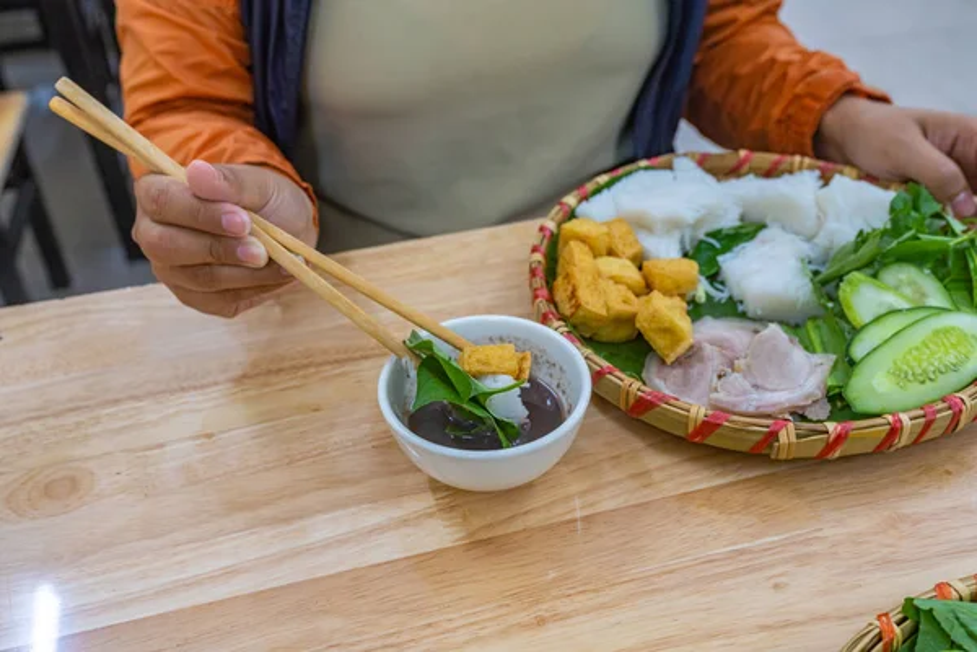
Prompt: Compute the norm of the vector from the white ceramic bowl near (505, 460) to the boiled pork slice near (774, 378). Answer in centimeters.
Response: 15.8 cm

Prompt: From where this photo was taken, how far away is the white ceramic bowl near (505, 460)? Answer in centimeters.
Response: 57.6 cm

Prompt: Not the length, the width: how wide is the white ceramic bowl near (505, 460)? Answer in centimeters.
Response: 9.3 cm

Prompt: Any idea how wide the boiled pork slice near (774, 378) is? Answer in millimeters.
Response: 44 mm

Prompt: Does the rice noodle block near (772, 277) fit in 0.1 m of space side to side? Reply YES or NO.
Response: YES

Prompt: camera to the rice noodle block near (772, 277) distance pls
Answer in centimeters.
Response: 70.9 cm

